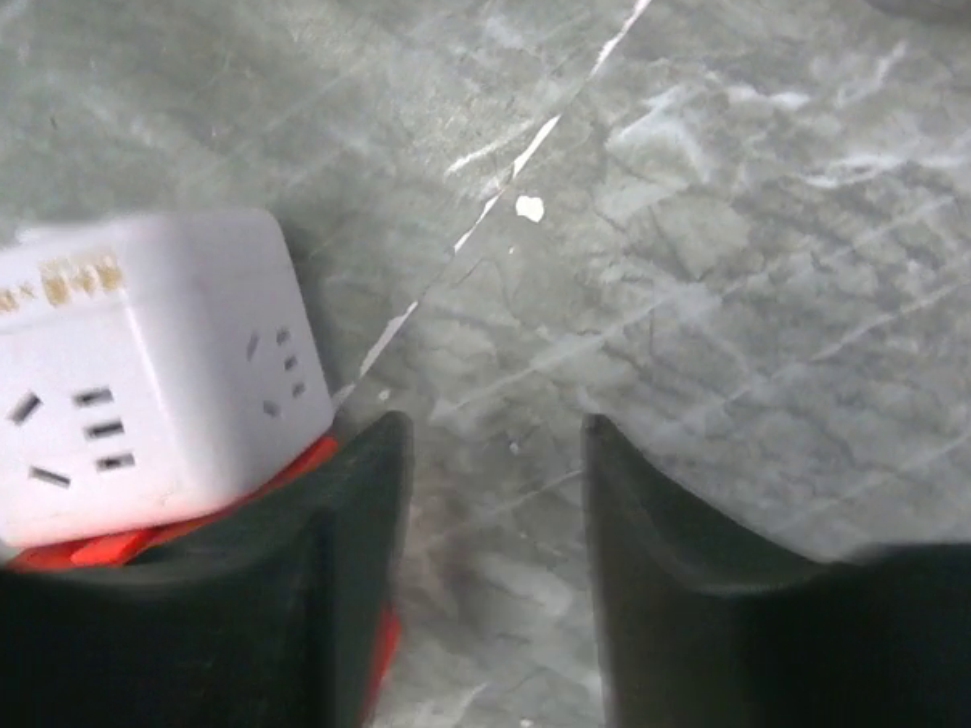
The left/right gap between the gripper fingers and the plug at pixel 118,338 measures 0.066 metres to the left.
